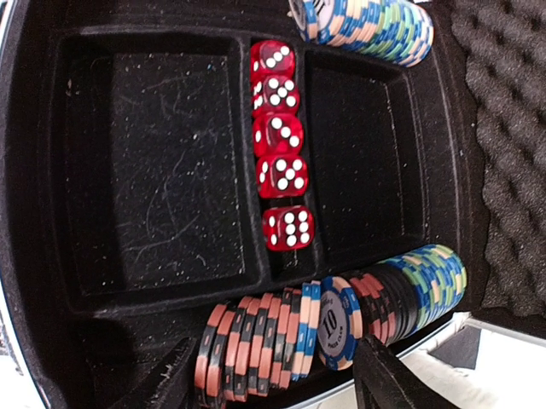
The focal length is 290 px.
<question>Which has the larger distance to the camera, the point at (43, 284) or the point at (263, 119)?
A. the point at (43, 284) B. the point at (263, 119)</question>
<answer>B. the point at (263, 119)</answer>
<question>From this vantage point, how far off is the point at (238, 195)?
A. 11.3 cm B. 6.9 cm C. 4.2 cm</question>
<answer>A. 11.3 cm</answer>
<question>The point at (304, 80) is how far from the camera?
A. 23.5 cm B. 11.5 cm</question>
<answer>B. 11.5 cm</answer>
<question>The point at (315, 149) is how far from the camera?
A. 13.0 cm B. 6.3 cm</question>
<answer>A. 13.0 cm</answer>
<question>Determine the distance from the point at (238, 195) to the point at (315, 149).
A. 4.2 cm B. 8.1 cm</question>
<answer>A. 4.2 cm</answer>
